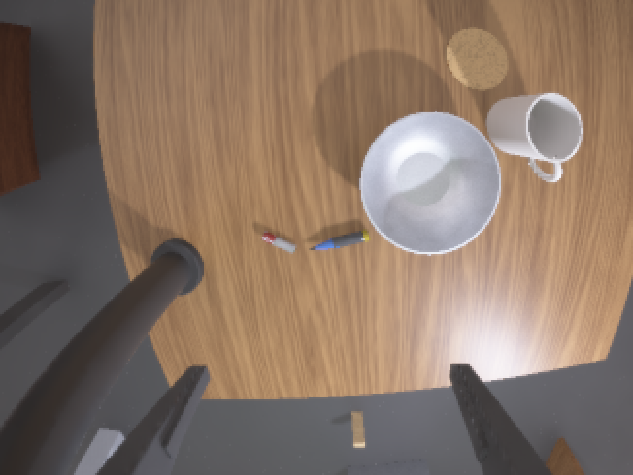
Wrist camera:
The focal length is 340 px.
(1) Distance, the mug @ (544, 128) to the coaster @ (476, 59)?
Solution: Around 13.8 centimetres
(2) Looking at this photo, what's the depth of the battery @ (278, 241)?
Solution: Around 49.0 centimetres
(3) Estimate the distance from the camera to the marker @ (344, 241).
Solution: Around 48.1 centimetres
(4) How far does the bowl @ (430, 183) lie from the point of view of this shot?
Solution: Around 46.1 centimetres
